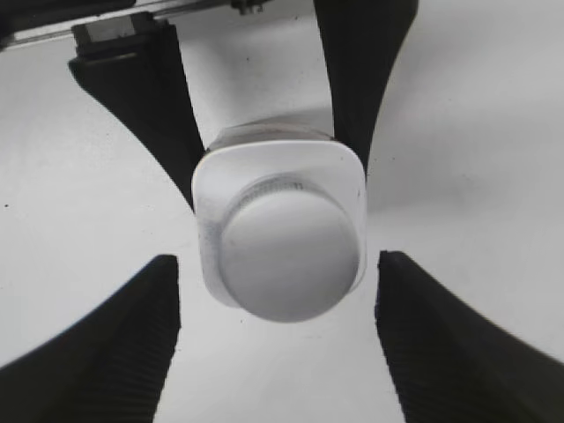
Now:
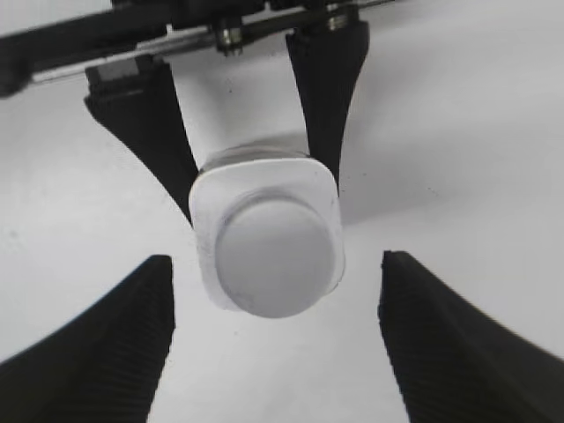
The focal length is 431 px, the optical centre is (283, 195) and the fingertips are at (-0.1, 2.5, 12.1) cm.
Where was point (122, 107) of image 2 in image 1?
[112, 73]
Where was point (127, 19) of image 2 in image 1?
out of view
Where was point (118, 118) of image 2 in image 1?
[108, 85]
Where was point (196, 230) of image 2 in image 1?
[199, 216]
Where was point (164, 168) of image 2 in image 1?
[162, 145]
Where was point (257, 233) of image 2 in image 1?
[269, 226]
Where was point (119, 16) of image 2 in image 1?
out of view
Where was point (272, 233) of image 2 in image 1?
[287, 227]
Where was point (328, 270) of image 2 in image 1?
[349, 273]
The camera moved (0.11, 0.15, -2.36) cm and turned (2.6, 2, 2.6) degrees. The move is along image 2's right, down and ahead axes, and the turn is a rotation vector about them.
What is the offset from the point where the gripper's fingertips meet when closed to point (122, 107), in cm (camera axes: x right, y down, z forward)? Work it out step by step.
Same point in image 1: (112, 73)
Lens distortion: small
Corrected for the turn = (112, 73) rotated by (-2.6, -2, -2.6) degrees = (91, 100)
Parallax in x = 91 - 122 = -31 px
Pixels from centre = 91 - 283 = -192 px
Depth = (focal length * move right - pixels from centre * move ahead) / parallax = (431 * 0.11 - (-192) * (-2.36)) / (-31) = (47.41 - 453.12) / (-31) = -405.71 / (-31) = 13.1 cm
Right of the camera = (x - centre x) * depth / focal length = (122 - 283) * 13.1 / 431 = -4.9 cm
Down from the camera = (y - centre y) * depth / focal length = (107 - 195) * 13.1 / 431 = -2.7 cm
Offset = (right, down, depth) - fingertips = (-4.9, -2.7, 13.1) - (-0.1, 2.5, 12.1) = (-4.8, -5.2, 1.0) cm
Between the fingers? no
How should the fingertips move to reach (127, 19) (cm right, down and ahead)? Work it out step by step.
Same point in image 1: out of view, so can't triangulate
Depth ≈ 11.4 cm
Right of the camera = (x - centre x) * depth / focal length = (127 - 283) * 11.4 / 431 = -4.1 cm
Down from the camera = (y - centre y) * depth / focal length = (19 - 195) * 11.4 / 431 = -4.7 cm
Offset = (right, down, depth) - fingertips = (-4.1, -4.7, 11.4) - (-0.1, 2.5, 12.1) = (-4.0, -7.2, -0.7) cm
Between the fingers? no
